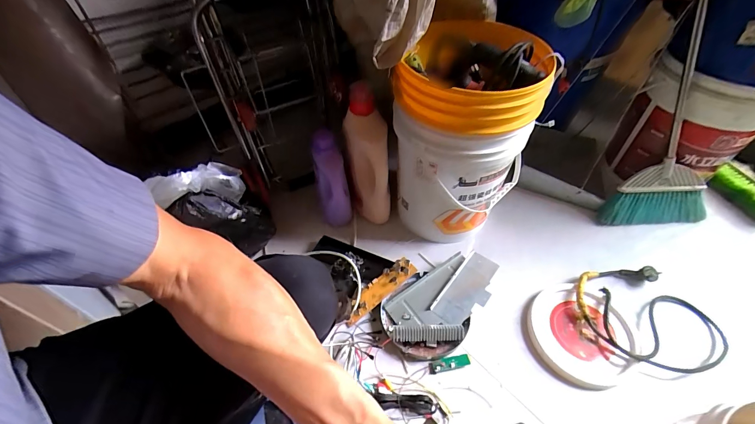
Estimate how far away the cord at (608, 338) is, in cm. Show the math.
Edges: (589, 271), (702, 372)
Physical span: about 34.8 cm
Apparent span = sqrt((702 - 589)^2 + (372 - 271)^2) = 152 px
Focal length: about 340 px
Distance from the camera = focal length * physical span / apparent span = 340 * 34.8 / 152 = 77.8 cm
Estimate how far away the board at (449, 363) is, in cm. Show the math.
Edges: (429, 368), (470, 358)
Physical span: about 9.0 cm
Apparent span = sqrt((470 - 429)^2 + (368 - 358)^2) = 42 px
Distance from the camera = focal length * physical span / apparent span = 340 * 9.0 / 42 = 72.9 cm
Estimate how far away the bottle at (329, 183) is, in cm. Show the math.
Edges: (322, 128), (339, 225)
Physical span: about 27.3 cm
Apparent span = sqrt((339 - 322)^2 + (225 - 128)^2) = 98 px
Distance from the camera = focal length * physical span / apparent span = 340 * 27.3 / 98 = 94.7 cm
